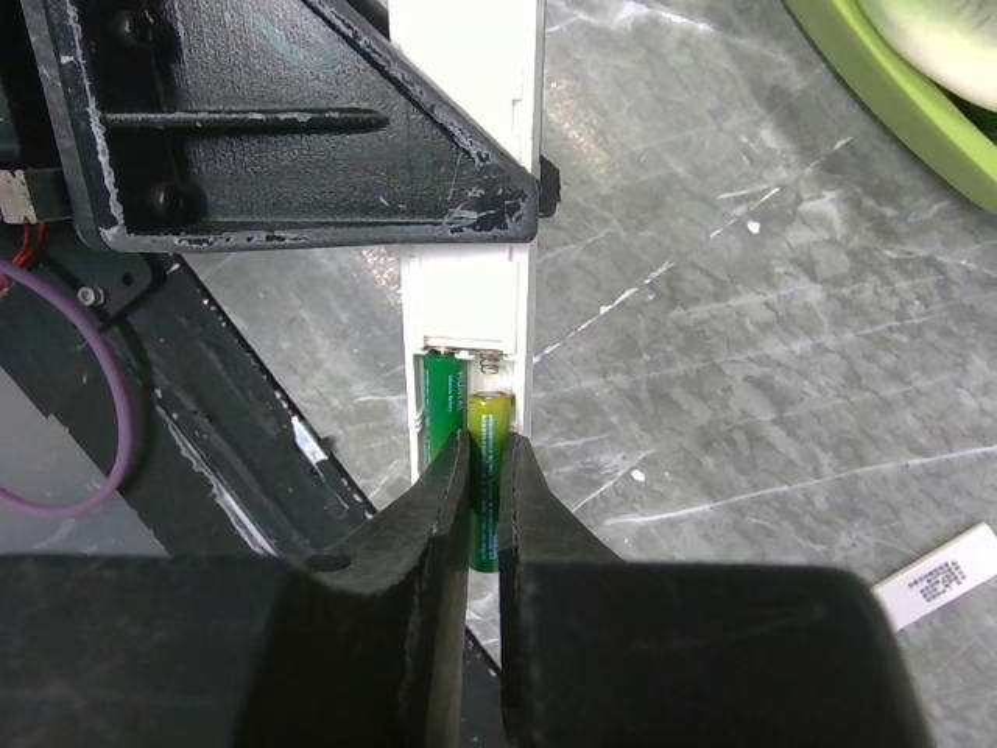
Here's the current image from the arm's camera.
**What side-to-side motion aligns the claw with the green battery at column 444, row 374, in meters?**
left: 0.01

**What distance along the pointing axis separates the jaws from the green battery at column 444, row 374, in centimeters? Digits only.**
1

